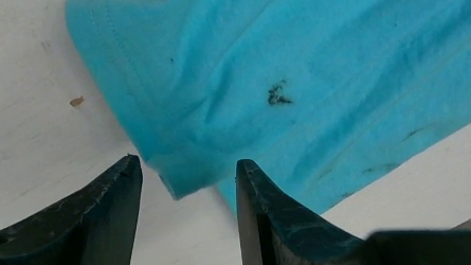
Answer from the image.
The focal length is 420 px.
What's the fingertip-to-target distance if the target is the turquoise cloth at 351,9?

10.5 centimeters

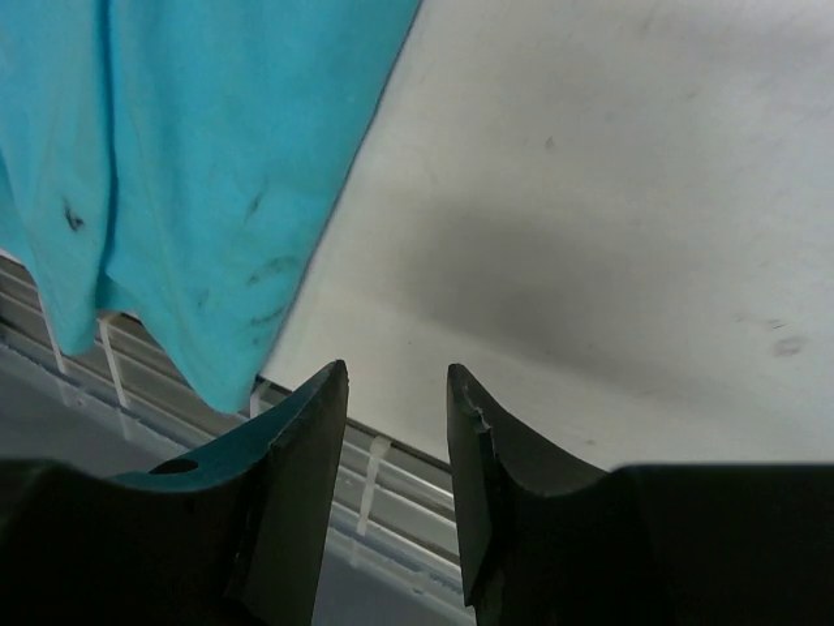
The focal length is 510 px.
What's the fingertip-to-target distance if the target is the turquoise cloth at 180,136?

10.9 centimeters

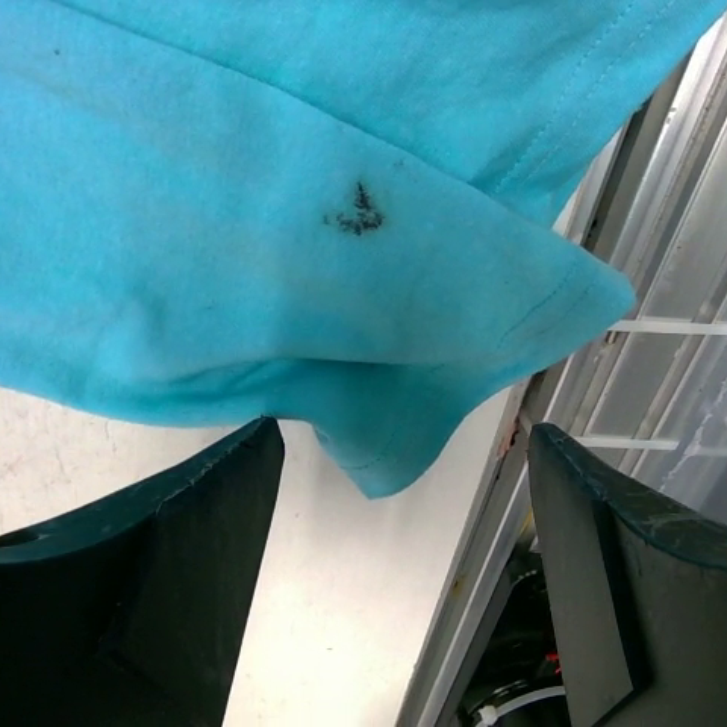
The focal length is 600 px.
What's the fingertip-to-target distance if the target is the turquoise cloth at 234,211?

6.6 centimeters

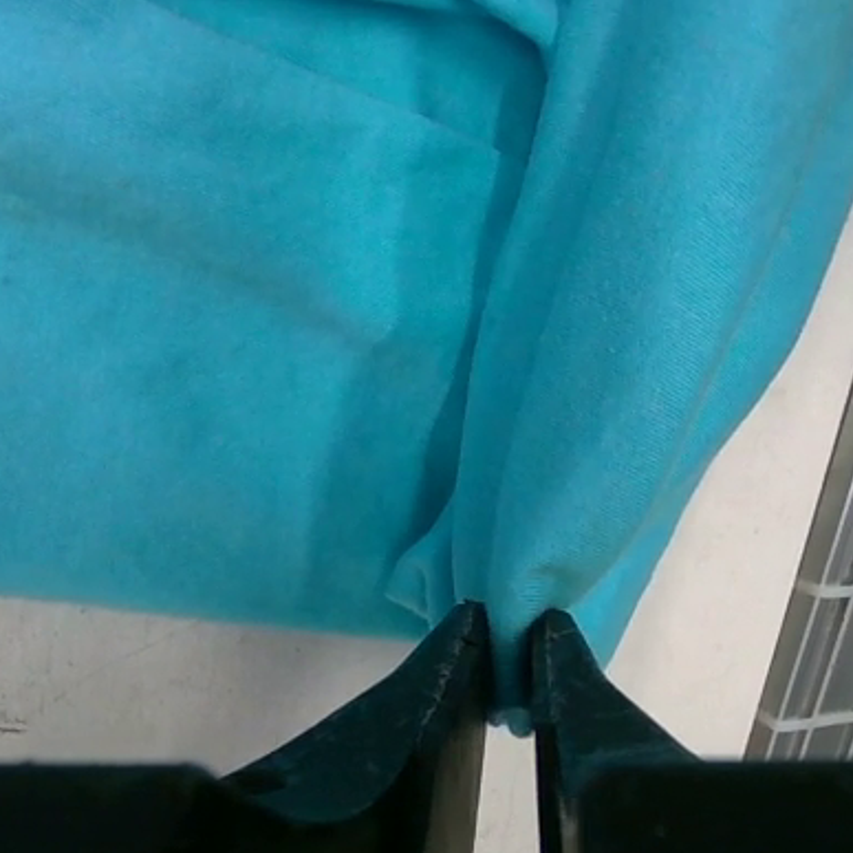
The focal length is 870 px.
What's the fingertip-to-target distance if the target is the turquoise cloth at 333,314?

6.3 centimeters

